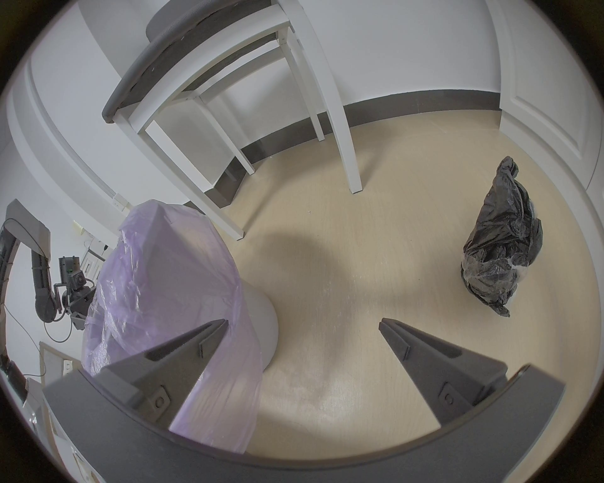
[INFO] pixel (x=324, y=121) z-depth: 557 millimeters
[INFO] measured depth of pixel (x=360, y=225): 314 millimeters
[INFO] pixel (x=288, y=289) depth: 304 millimeters
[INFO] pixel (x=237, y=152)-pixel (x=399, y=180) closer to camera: Pixel (x=399, y=180)
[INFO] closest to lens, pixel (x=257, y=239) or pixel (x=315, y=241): Pixel (x=315, y=241)
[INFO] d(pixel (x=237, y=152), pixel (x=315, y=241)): 519 millimeters
